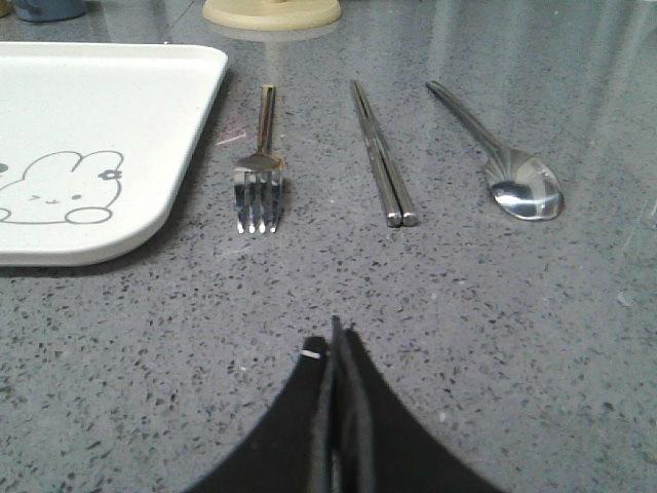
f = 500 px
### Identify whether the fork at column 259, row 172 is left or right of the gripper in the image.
left

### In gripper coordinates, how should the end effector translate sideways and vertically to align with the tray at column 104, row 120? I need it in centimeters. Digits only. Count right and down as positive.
(-14.3, -2.6)

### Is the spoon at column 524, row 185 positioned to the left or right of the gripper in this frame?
right

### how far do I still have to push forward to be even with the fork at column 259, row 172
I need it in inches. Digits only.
5.2

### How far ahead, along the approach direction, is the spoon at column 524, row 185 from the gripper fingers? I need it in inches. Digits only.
6.1

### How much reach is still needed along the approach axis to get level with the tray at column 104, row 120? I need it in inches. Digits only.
8.8

